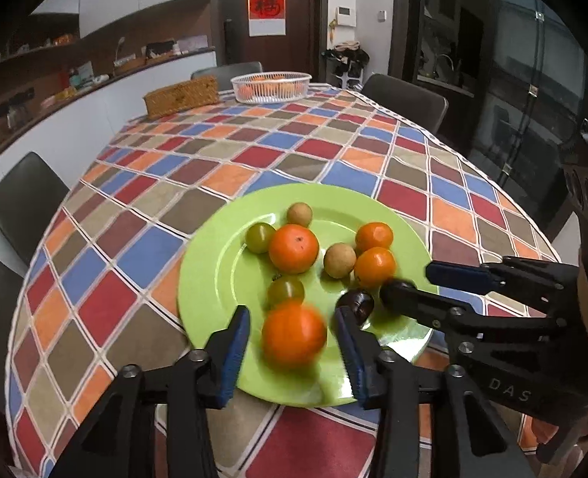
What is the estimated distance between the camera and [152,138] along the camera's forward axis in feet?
1.592

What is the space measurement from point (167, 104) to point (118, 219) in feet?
1.860

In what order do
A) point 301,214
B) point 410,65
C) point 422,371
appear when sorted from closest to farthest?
1. point 422,371
2. point 301,214
3. point 410,65

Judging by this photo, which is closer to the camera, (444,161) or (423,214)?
(423,214)

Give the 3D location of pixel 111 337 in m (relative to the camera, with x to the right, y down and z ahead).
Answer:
(-0.168, 0.088, 0.155)

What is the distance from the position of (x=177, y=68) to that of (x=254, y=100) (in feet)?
4.041

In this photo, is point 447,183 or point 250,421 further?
point 447,183

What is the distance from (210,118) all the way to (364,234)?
55.0 cm

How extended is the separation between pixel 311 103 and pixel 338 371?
70.1 centimetres

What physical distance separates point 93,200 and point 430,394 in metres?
0.499

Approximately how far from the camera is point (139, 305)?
18.0cm

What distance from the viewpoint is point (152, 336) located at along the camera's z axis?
161 millimetres

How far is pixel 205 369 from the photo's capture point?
0.067m

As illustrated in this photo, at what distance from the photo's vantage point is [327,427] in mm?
119

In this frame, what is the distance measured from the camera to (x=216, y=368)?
0.224 feet

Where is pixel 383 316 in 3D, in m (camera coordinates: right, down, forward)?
(0.070, 0.060, 0.168)

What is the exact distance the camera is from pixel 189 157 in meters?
0.380

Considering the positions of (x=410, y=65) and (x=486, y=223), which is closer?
(x=486, y=223)

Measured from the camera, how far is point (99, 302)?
0.584 ft

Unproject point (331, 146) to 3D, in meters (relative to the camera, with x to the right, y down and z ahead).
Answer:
(0.066, -0.164, 0.394)

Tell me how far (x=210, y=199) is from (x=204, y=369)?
0.251 meters

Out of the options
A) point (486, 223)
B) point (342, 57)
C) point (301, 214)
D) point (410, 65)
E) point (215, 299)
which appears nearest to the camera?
point (215, 299)

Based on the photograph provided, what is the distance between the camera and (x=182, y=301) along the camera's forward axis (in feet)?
0.537
